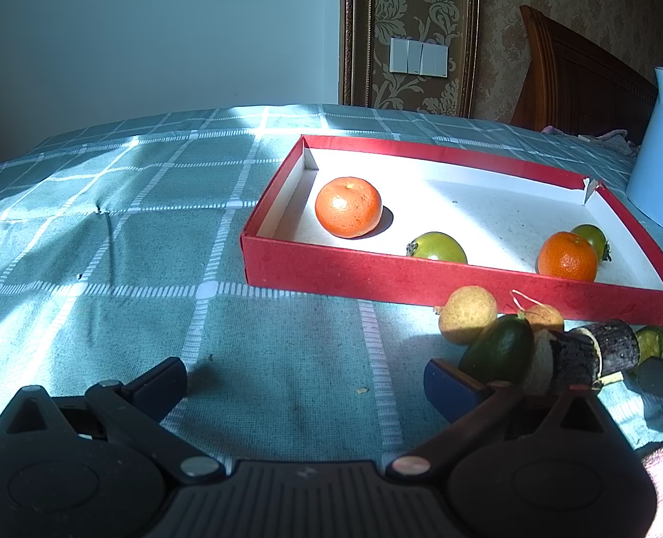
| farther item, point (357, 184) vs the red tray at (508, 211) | The red tray at (508, 211). |
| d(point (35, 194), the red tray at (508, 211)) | 50 cm. |
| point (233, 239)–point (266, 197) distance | 4 cm. |
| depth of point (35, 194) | 31 cm. |
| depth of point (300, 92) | 79 cm. |
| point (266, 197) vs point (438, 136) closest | Point (266, 197). |
